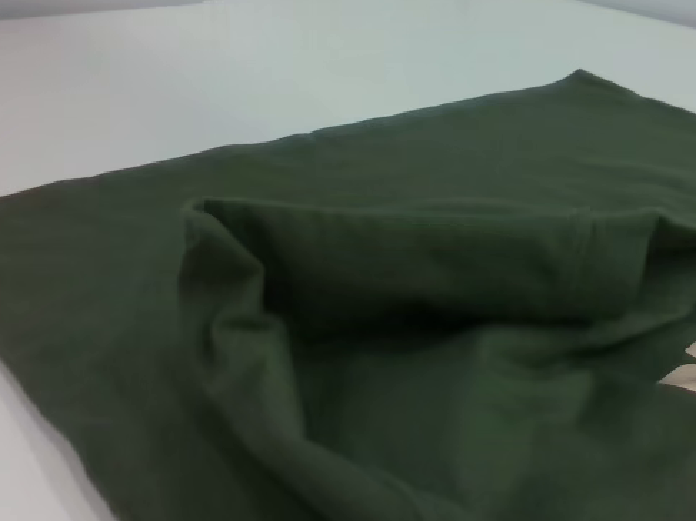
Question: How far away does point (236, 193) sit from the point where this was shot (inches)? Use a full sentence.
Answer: The depth of point (236, 193) is 18.9 in.

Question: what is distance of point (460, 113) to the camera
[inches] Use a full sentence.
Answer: The camera is separated from point (460, 113) by 24.7 in.

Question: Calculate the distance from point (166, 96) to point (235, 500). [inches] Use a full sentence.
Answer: The distance from point (166, 96) to point (235, 500) is 17.3 in.

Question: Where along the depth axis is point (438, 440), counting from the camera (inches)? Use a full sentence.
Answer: Along the camera's viewing axis, point (438, 440) is 11.1 in out.

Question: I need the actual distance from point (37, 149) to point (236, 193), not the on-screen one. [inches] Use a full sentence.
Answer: Taking depth into account, point (37, 149) and point (236, 193) are 5.6 in apart.

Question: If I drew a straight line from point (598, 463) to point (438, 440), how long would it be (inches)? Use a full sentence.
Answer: The actual distance between point (598, 463) and point (438, 440) is close to 2.0 in.

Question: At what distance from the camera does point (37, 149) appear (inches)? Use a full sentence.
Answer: From the viewpoint of this photo, point (37, 149) is 21.2 in away.

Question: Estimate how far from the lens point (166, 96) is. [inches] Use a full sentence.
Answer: Measured from the camera, point (166, 96) is 25.4 in away.

